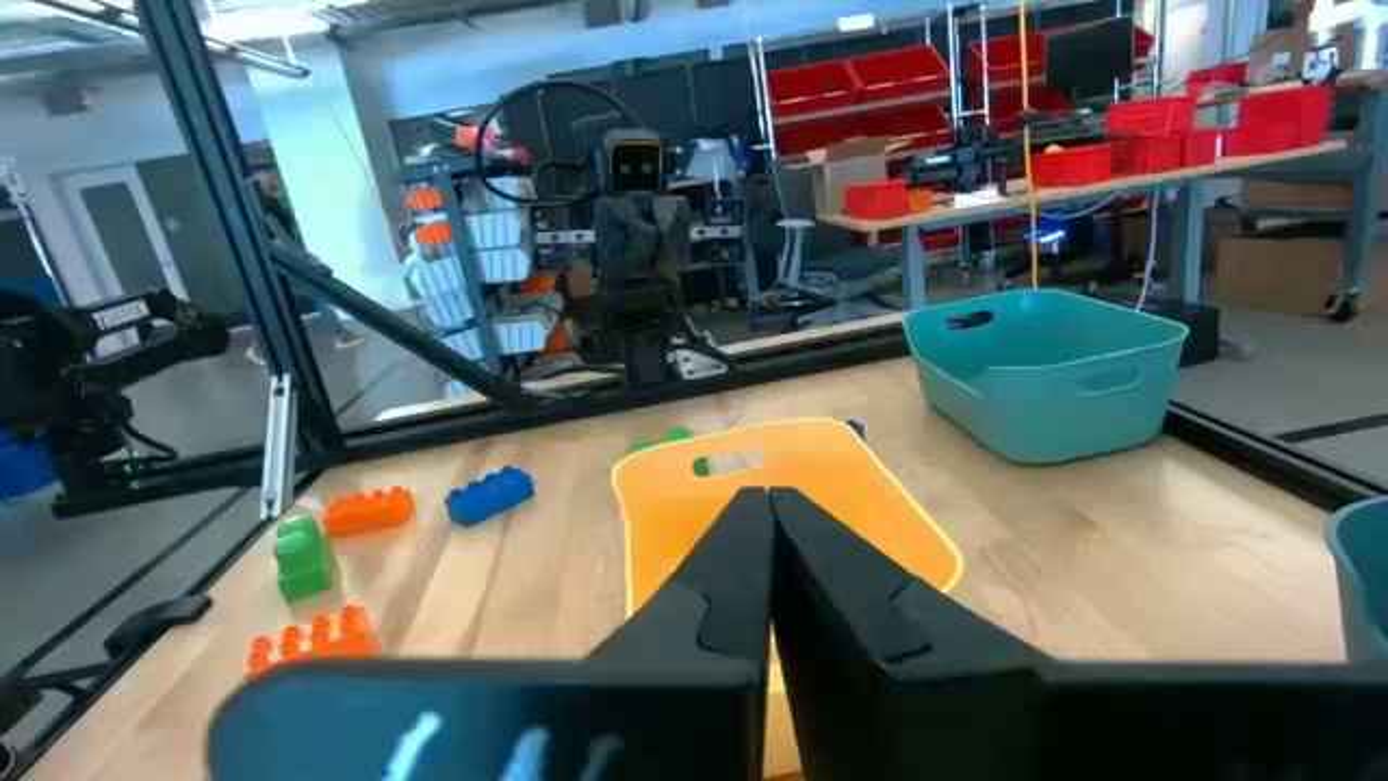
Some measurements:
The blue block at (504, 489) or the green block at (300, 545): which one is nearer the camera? The green block.
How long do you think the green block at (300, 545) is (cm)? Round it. 6 centimetres.
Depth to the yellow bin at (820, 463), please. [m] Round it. 0.41 metres.
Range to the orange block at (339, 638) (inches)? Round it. 15 inches.
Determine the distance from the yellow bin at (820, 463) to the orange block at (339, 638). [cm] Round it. 29 centimetres.
